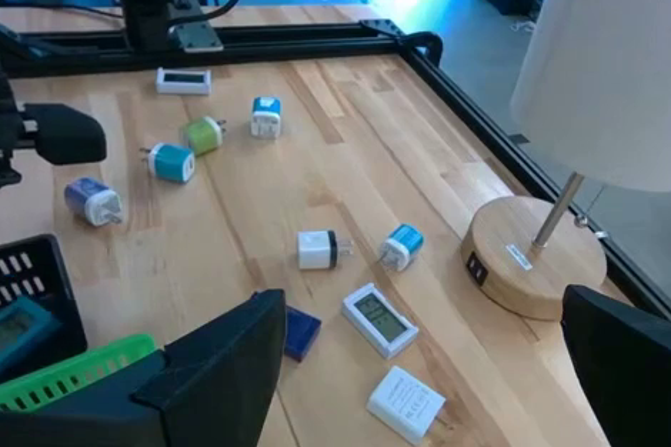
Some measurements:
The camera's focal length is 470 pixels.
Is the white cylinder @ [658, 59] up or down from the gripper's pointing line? up
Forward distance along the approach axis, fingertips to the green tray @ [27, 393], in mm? 124
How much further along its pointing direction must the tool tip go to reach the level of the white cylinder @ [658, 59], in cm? 18.1
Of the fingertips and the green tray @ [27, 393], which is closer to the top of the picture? the fingertips
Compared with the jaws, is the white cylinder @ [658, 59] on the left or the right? right
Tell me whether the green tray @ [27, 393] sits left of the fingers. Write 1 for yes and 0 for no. 1
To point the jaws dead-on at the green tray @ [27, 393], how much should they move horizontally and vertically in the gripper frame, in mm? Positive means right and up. (-224, -126)
